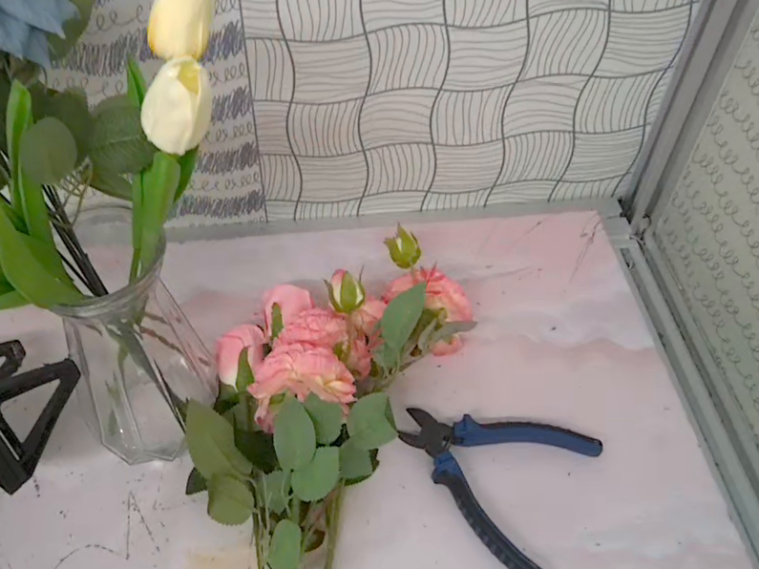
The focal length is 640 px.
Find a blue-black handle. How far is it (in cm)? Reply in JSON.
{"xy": [474, 432], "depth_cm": 49.6}
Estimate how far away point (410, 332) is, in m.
0.506
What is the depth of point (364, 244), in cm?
65.0
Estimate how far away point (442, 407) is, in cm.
53.3
